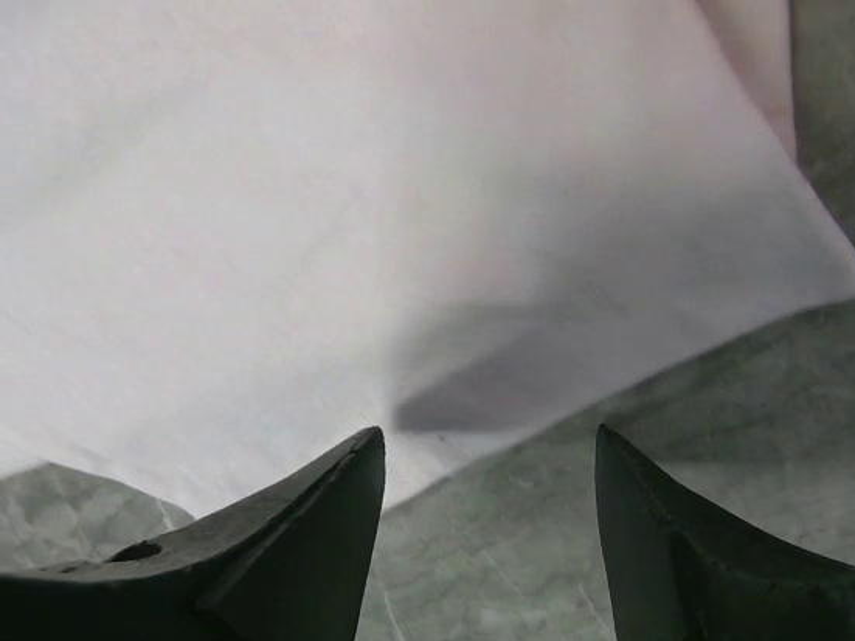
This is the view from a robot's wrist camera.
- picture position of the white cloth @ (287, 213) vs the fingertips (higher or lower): higher
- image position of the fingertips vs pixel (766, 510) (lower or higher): higher
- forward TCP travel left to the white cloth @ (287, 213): 0.034m
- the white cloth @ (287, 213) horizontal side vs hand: left
